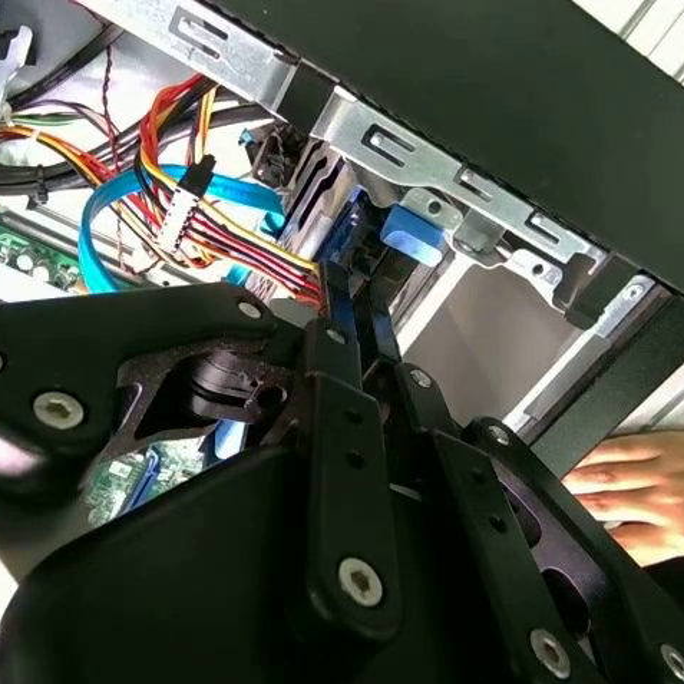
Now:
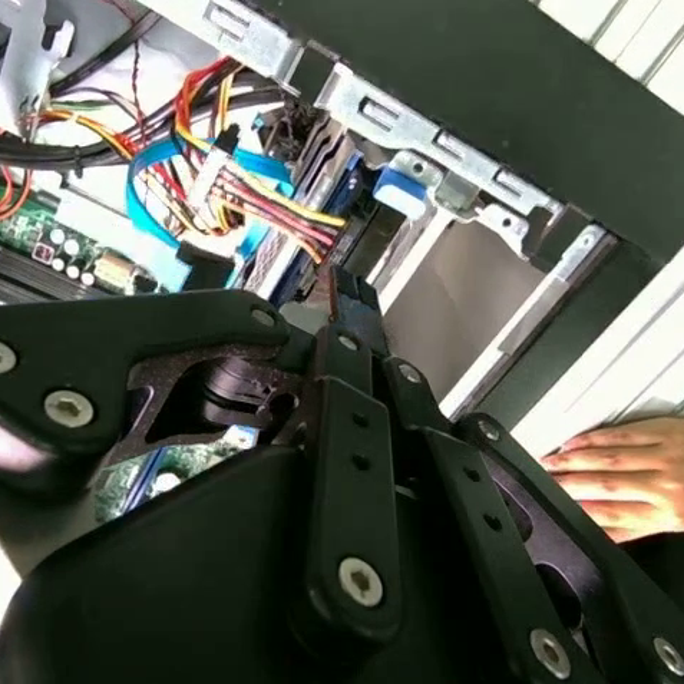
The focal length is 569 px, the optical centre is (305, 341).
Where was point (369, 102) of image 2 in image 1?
[377, 132]
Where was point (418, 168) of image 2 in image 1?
[434, 207]
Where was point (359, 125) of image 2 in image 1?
[364, 158]
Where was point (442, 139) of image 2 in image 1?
[465, 177]
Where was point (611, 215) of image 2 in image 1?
[666, 265]
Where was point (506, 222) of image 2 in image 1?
[538, 269]
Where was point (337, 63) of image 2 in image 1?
[337, 86]
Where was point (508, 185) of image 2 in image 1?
[544, 229]
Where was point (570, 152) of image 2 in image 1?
[620, 192]
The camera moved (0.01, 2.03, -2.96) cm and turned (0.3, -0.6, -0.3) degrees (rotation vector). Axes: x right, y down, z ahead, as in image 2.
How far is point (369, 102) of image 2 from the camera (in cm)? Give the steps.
In image 1: (377, 132)
Lens distortion: small
Without the rotation = (377, 132) rotated by (-0.3, 0.6, 0.3) degrees = (384, 135)
Disparity in y = 135 − 102 = 33 px
Pixels from centre = 135 − 341 = -206 px
Depth = (focal length × move down − pixels from centre × move ahead) ÷ disparity = (569 × 2.03 − (-206) × (-2.96)) ÷ 33 = (1155.07 − 609.76) ÷ 33 = 545.31 ÷ 33 = 16.5 cm
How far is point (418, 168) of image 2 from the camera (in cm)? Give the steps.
In image 1: (434, 207)
Lens distortion: small
Without the rotation = (434, 207) rotated by (-0.3, 0.6, 0.3) degrees = (441, 211)
Disparity in y = 211 − 168 = 43 px
Pixels from centre = 211 − 341 = -130 px
Depth = (focal length × move down − pixels from centre × move ahead) ÷ disparity = (569 × 2.03 − (-130) × (-2.96)) ÷ 43 = (1155.07 − 384.8) ÷ 43 = 770.27 ÷ 43 = 17.9 cm
